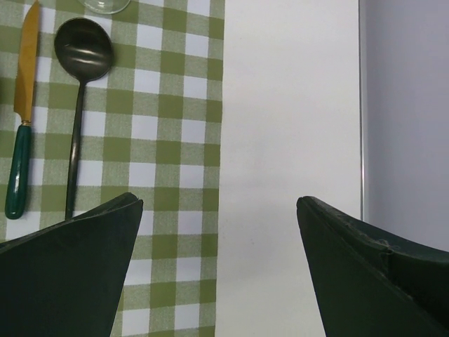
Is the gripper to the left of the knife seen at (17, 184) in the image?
Nope
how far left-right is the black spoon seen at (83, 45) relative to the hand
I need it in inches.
Left 4.8 in
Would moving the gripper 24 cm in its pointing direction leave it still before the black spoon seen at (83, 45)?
Nope
